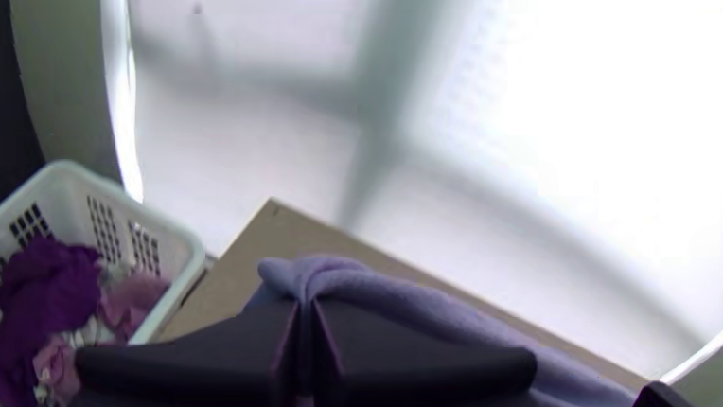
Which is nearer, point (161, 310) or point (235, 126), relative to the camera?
point (161, 310)

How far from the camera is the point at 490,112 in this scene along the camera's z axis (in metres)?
0.40

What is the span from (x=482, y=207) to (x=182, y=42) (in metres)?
0.56

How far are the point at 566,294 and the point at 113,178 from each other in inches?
44.21

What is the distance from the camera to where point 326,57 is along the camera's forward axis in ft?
1.35

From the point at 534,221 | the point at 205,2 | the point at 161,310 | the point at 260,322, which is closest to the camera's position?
the point at 260,322

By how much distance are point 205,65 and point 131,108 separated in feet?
0.85

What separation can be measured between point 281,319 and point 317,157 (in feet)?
1.53

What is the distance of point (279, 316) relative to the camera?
73 millimetres

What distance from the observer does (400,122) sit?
1.478ft

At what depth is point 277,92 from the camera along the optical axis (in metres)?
0.46

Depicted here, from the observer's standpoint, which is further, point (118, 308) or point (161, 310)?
point (118, 308)

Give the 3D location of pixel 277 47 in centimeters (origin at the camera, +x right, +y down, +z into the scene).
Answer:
(-11.1, -22.3, 41.6)

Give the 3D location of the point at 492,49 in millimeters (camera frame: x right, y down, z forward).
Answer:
(170, -189, 353)

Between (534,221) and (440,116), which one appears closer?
(440,116)

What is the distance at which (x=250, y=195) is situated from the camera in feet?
2.01

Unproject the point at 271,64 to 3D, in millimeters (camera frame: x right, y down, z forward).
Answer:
(-126, -205, 436)

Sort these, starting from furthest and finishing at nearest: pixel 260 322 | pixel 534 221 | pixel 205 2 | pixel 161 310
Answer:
pixel 534 221 → pixel 205 2 → pixel 161 310 → pixel 260 322

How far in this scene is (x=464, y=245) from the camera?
55.4 cm

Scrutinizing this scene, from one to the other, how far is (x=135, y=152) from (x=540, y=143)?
0.81 meters

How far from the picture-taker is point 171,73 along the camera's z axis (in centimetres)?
47.5

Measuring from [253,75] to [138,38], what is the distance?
0.26 m

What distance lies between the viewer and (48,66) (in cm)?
50.0
